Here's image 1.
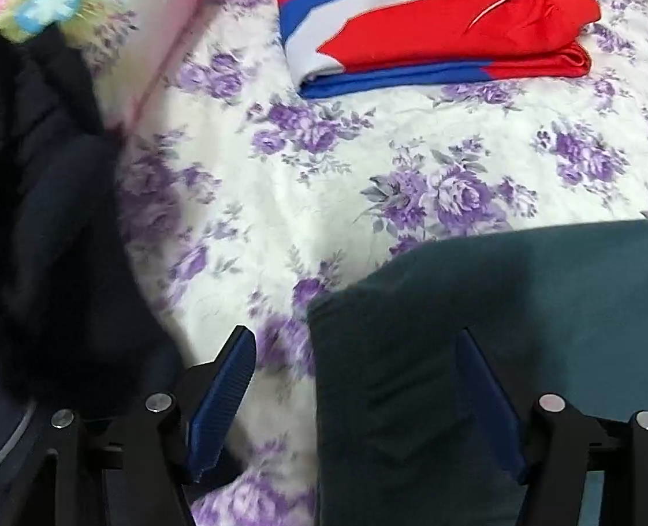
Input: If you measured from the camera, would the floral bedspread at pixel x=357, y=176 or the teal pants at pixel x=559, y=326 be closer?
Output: the teal pants
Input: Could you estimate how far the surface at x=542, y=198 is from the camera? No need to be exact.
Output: 151 mm
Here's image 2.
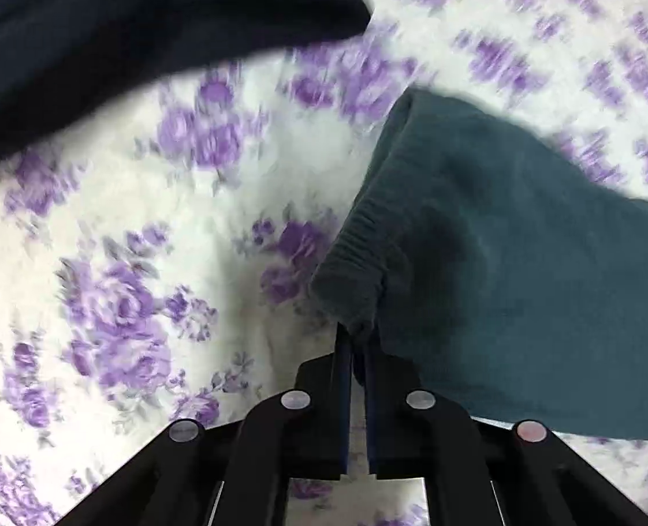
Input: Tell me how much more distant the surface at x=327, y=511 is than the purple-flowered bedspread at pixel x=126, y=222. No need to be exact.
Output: 21 mm
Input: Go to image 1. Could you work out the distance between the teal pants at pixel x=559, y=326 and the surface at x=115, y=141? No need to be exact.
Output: 222 mm
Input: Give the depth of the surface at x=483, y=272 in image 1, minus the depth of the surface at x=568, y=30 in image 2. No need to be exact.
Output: -52 mm
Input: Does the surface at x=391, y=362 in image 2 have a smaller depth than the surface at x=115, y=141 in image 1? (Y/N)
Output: Y
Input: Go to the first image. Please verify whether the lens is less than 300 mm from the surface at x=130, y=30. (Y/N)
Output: Y
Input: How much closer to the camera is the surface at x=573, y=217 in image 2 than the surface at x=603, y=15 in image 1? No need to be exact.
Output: 32 mm
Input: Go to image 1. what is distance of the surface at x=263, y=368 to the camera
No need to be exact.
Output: 142 mm
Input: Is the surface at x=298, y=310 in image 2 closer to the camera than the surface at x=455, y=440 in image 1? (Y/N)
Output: N
